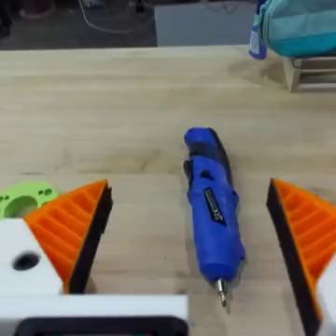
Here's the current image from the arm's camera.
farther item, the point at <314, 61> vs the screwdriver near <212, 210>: the point at <314, 61>
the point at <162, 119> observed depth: 515 millimetres
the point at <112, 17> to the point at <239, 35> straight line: 1635 millimetres
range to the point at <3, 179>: 465 millimetres
